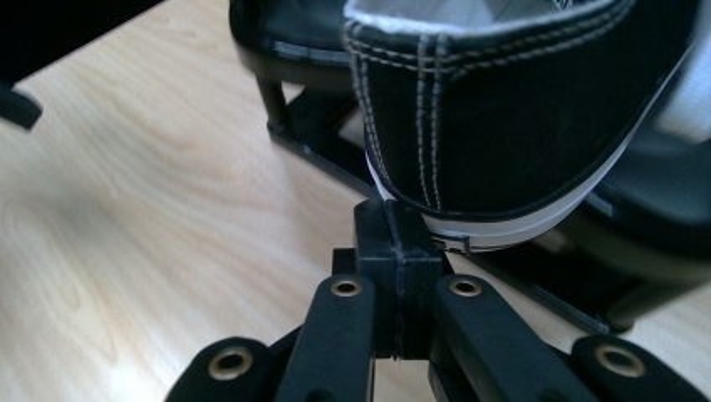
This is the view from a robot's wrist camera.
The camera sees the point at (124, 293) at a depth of 23 cm.
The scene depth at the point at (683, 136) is 14 cm.
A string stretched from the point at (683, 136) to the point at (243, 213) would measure 24 cm.
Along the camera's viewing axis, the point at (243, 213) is 26 cm out.
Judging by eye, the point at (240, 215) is 26 cm from the camera.
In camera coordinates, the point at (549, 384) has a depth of 5 cm.
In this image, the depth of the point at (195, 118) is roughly 32 cm.
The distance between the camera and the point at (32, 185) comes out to 29 cm.
